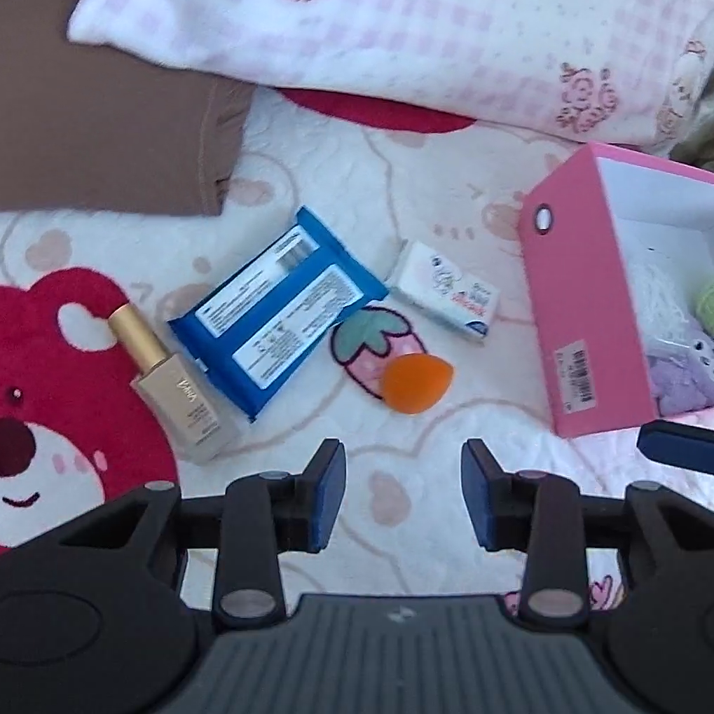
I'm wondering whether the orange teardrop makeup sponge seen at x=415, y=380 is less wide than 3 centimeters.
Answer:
no
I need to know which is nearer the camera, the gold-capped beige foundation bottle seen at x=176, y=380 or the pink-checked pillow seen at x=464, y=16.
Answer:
the gold-capped beige foundation bottle
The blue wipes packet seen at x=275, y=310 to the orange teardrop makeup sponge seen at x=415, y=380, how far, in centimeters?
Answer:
10.2 centimeters
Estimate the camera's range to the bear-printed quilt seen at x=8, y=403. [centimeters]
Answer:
26.5 centimeters
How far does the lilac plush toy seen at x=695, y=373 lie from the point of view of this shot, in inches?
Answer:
16.7 inches
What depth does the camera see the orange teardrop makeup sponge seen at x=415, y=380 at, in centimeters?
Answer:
34.0 centimeters
